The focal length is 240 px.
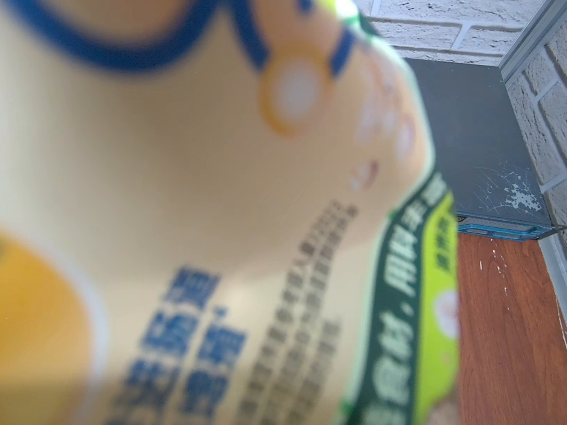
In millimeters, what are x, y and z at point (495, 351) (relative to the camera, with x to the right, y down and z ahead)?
(246, 149, 270)

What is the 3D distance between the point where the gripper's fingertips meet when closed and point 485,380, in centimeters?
30.0

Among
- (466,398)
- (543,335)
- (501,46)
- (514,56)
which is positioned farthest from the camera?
(501,46)

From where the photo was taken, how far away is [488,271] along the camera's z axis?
31.0 cm

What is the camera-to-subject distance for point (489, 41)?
0.441 meters

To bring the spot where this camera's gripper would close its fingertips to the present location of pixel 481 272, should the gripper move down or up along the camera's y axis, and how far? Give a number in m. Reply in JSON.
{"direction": "down", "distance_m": 0.025}

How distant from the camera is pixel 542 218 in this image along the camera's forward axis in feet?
0.966

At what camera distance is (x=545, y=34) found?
35.6 cm

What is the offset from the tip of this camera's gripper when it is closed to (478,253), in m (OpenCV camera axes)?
(0.266, 0.003, 0.224)

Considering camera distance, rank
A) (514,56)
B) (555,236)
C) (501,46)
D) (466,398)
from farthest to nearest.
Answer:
(501,46) → (514,56) → (555,236) → (466,398)

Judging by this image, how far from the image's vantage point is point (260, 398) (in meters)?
0.078

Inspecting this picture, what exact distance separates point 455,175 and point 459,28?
0.316 meters

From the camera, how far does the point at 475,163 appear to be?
332 millimetres

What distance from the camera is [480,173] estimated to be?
1.060 feet

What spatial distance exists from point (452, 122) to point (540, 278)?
234 mm

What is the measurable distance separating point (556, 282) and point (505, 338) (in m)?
0.109

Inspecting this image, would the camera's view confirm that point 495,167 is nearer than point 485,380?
No

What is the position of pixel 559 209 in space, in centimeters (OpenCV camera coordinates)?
(37.7, -0.4, 31.4)

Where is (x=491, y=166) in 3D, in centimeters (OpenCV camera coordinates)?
(29.6, -6.0, 32.8)

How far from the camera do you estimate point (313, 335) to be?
0.309 feet

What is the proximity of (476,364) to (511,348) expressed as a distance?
50mm

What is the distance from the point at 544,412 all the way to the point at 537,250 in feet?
0.602

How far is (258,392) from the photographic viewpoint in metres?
0.079

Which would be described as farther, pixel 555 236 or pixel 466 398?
pixel 555 236

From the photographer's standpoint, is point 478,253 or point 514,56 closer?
point 478,253
